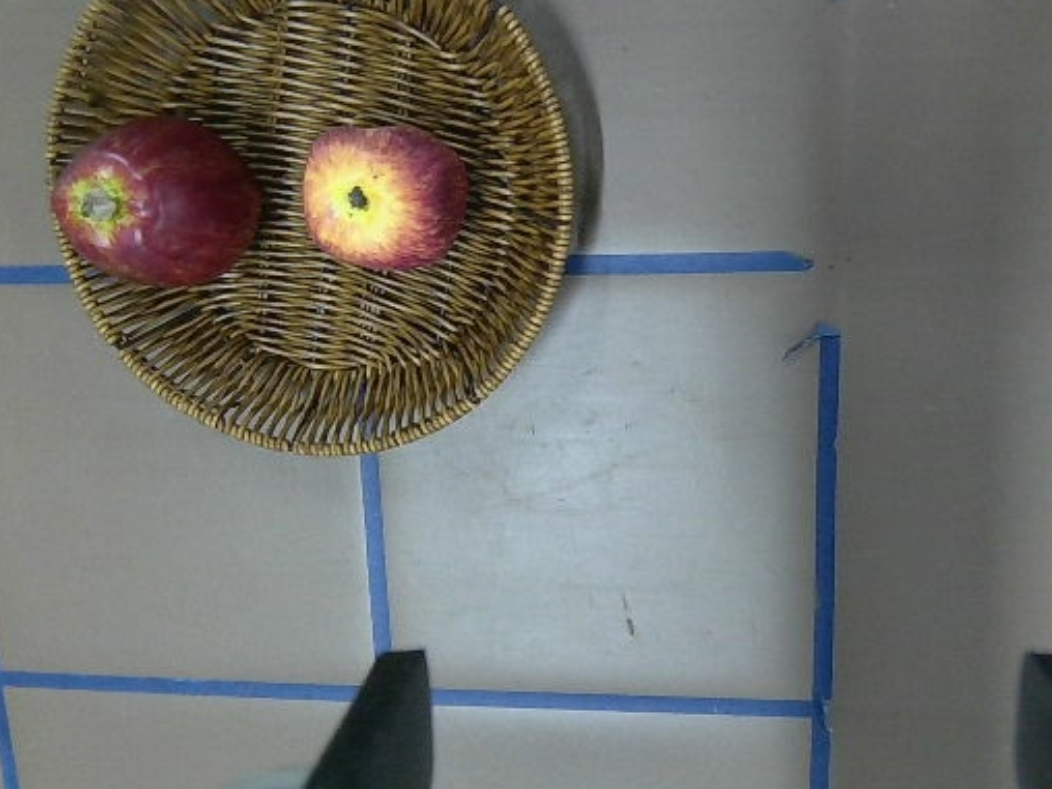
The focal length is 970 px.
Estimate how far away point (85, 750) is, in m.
0.566
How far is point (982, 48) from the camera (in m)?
0.438
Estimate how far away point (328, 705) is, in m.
0.543
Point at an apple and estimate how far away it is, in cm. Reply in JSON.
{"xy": [156, 203], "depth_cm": 40.8}
